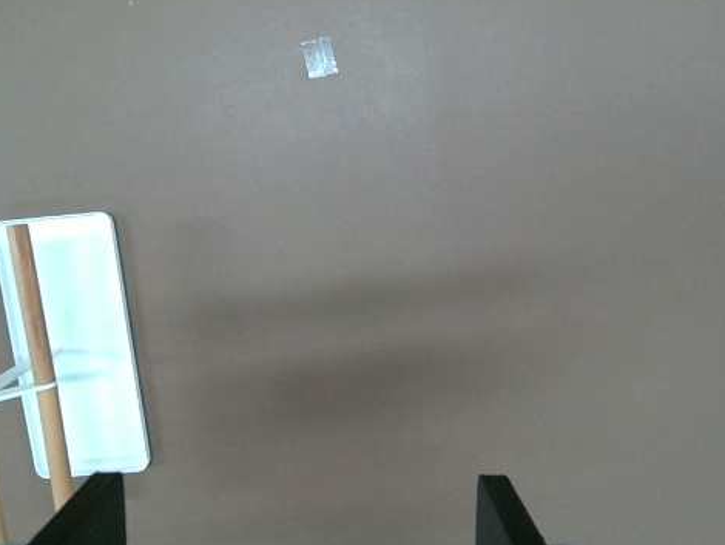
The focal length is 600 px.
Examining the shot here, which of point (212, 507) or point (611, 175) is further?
point (212, 507)

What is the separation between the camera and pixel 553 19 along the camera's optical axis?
19.25 inches

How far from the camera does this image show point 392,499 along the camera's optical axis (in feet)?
1.86

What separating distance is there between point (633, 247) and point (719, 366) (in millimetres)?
139

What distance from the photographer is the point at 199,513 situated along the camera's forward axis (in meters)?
0.57

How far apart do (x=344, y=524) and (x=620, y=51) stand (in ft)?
1.59

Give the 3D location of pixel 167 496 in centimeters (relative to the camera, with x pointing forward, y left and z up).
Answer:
(56.2, 18.5, -21.2)

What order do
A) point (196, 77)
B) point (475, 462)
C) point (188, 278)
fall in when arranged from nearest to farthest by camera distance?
point (196, 77) → point (188, 278) → point (475, 462)

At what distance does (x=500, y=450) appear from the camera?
560 mm

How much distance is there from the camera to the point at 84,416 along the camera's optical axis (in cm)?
53.8

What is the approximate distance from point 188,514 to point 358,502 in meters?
0.16

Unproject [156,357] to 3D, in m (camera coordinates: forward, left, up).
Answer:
(0.536, 0.187, -0.077)

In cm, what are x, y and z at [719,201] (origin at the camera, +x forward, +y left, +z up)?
(52.1, -30.7, 6.1)

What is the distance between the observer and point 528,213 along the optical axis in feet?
1.70

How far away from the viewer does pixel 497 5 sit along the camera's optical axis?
486mm

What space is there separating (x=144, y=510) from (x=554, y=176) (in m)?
0.48

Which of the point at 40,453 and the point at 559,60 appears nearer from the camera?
the point at 559,60

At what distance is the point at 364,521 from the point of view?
1.873ft

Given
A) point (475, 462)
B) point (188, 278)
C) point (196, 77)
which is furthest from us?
point (475, 462)

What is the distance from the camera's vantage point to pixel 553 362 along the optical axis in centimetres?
54.5

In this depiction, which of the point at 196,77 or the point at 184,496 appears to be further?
the point at 184,496

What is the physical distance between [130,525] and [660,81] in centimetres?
62.3

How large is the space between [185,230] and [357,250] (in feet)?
0.49
